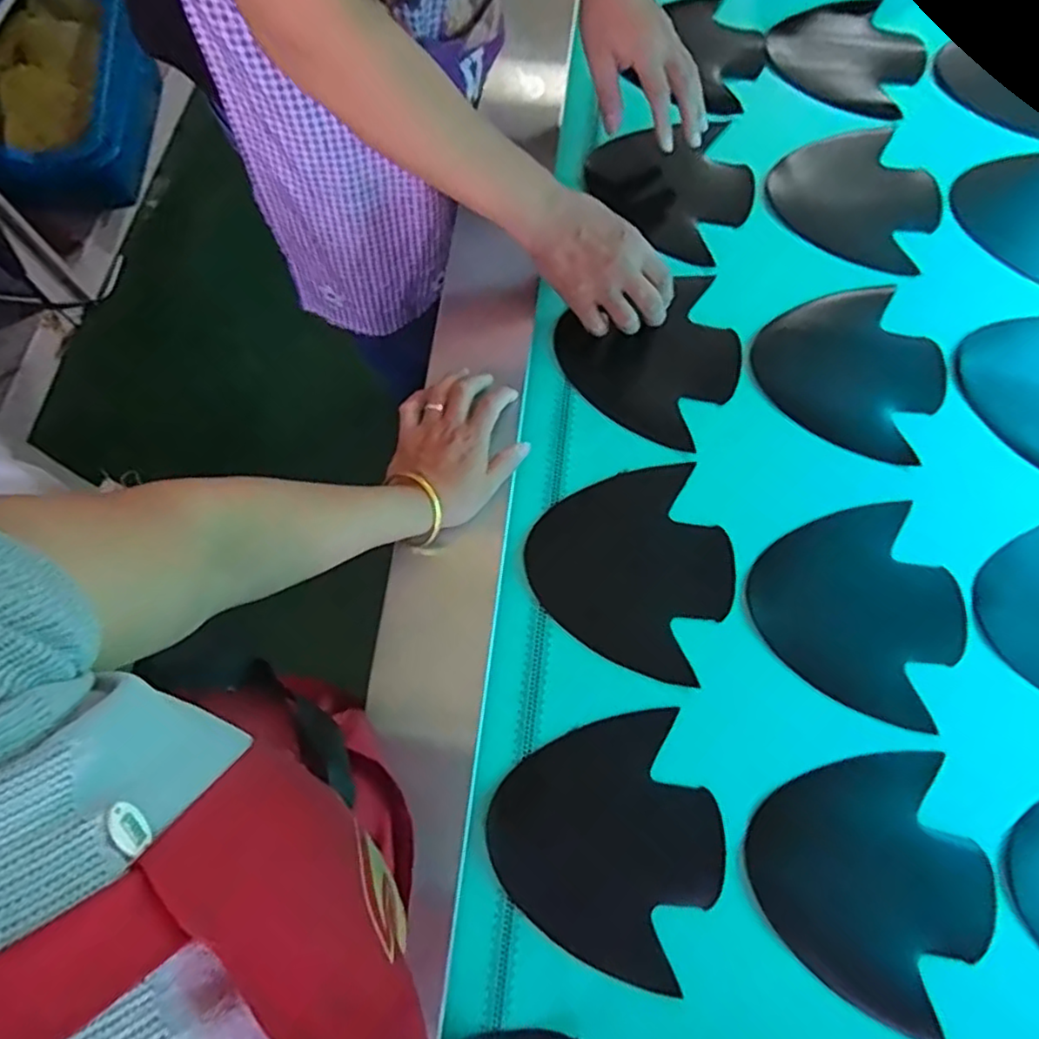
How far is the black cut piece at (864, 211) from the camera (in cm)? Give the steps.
Edges: (766, 201), (942, 202)
Physical span ~ 19.7 cm
Span in the image = sqrt((942 - 766)**2 + (202 - 201)**2) = 176 px
Focal length ~ 660 px
Depth = focal length * physical span / span in the image = 660 * 19.7 / 176 = 73.9 cm
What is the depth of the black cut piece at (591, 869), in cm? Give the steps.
Edges: (663, 707), (663, 995)
Physical span ~ 23.0 cm
Span in the image = 995 - 707 = 288 px
Depth = focal length * physical span / span in the image = 660 * 23.0 / 288 = 52.7 cm
